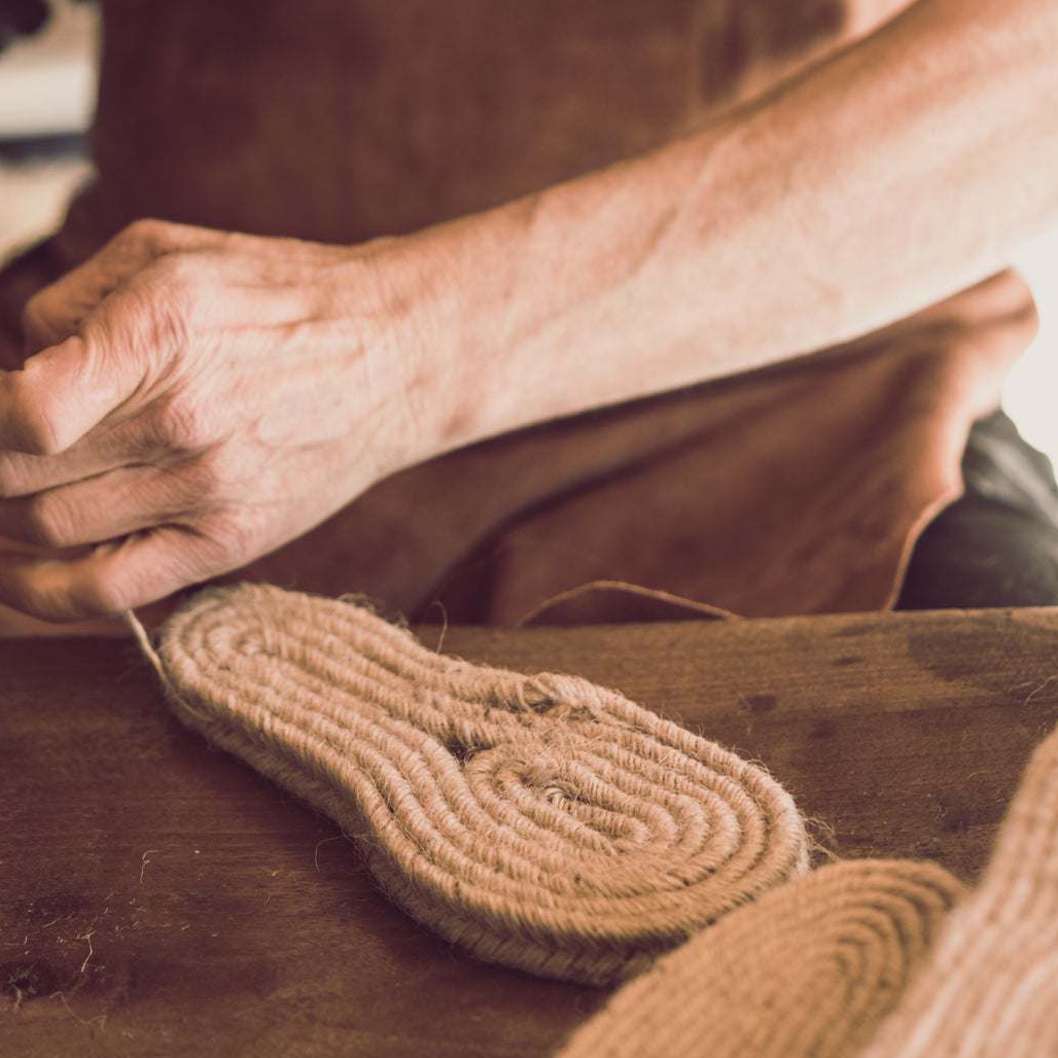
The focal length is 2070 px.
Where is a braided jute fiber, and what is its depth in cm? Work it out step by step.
Position in the image: (484, 781)
Endpoints: (162, 642), (755, 894)
Span in pixels = √((755 - 162)² + (894 - 642)²) = 644 px
Physical span ≈ 19.8 cm
Depth = focal length · physical span / span in pixels = 2070 · 19.8 / 644 = 63.6 cm
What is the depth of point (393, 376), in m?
0.746
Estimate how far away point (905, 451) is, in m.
0.832
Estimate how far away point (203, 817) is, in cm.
64.7
